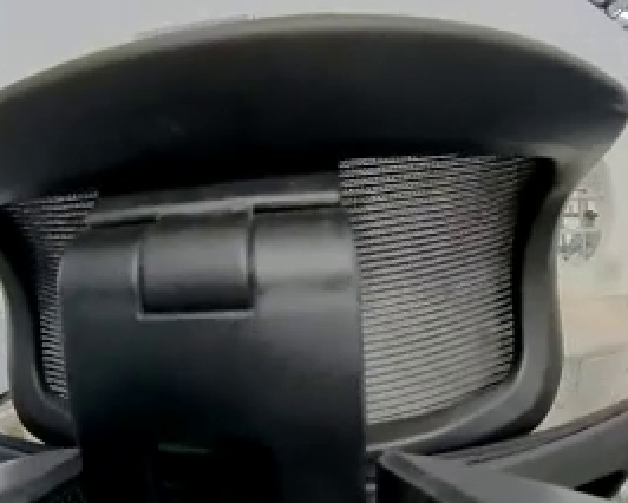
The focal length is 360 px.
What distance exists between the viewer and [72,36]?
117.0 centimetres

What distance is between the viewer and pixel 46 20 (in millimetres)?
1160

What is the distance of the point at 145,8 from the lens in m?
1.198

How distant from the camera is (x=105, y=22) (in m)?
1.183

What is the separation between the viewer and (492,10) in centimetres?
137.0

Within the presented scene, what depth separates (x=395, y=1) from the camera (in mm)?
1302
